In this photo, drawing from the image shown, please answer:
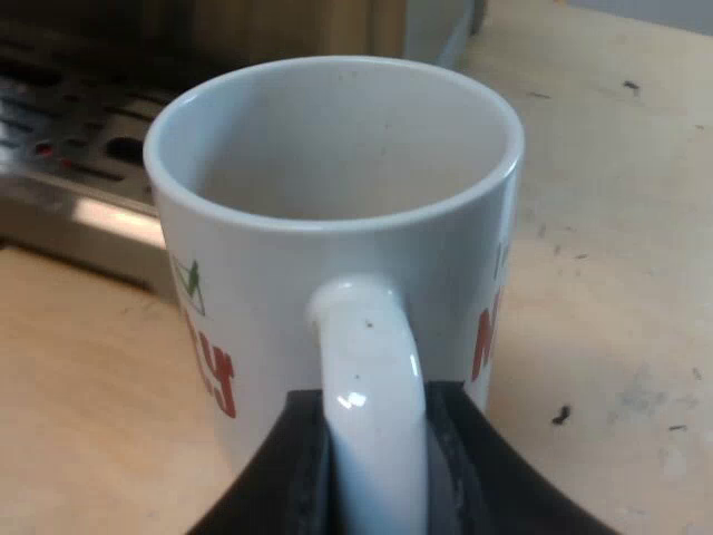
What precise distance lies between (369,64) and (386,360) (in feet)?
0.329

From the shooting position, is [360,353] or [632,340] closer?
[360,353]

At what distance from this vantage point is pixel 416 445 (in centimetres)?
9.9

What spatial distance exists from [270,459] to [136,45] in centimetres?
36.7

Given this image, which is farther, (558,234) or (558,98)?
(558,98)

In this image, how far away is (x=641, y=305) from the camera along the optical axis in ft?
1.252

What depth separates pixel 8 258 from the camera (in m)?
0.378

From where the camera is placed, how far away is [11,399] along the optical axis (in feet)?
1.064

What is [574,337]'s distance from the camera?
365 millimetres

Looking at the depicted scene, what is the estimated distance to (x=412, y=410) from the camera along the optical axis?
3.97 inches

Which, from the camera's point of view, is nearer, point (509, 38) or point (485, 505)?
point (485, 505)

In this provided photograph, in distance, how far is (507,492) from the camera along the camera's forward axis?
7.7 cm

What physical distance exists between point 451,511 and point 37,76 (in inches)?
15.49

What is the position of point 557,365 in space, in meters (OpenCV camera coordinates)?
(0.099, 0.044, 0.353)

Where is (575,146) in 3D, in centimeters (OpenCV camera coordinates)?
(14.3, -9.1, 46.9)

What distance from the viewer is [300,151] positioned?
0.189m

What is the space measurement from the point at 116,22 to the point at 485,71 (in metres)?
0.267
